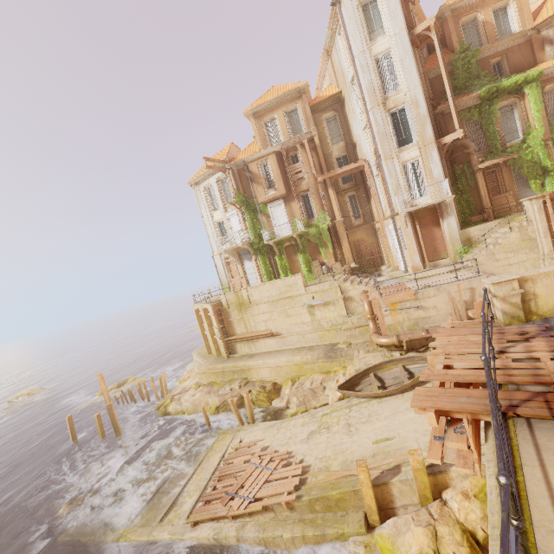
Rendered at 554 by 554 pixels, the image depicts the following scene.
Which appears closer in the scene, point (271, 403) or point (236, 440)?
point (236, 440)

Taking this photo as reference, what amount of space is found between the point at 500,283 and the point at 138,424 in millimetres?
29640

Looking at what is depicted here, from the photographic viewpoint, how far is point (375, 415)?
13.1 m

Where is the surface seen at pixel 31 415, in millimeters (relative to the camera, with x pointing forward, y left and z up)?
(38312, 33942, -19216)

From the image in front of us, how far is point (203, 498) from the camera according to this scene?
1288 cm

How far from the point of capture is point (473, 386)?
214 inches

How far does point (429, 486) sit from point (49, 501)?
22.8 meters

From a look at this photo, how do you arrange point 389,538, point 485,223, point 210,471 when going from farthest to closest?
1. point 485,223
2. point 210,471
3. point 389,538

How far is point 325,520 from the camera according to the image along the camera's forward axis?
9.92m

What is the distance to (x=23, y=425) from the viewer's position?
116 feet

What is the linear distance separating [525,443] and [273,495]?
34.9 ft

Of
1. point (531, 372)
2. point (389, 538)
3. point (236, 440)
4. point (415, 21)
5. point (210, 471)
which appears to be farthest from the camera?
point (415, 21)

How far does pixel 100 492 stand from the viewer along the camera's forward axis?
16.6m

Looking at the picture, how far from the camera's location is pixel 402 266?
22781 mm

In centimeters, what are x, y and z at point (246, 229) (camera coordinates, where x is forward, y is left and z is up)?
(2697, 299, 459)

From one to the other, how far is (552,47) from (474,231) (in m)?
15.4

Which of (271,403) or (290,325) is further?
(290,325)

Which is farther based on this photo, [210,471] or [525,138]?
[525,138]

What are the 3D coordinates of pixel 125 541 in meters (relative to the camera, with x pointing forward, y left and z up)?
(12.19, 6.65, -11.64)

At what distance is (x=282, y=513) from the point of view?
1066cm

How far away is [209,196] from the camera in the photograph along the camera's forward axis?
30203 mm

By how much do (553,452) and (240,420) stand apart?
58.4ft

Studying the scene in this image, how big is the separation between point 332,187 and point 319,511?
74.8 feet
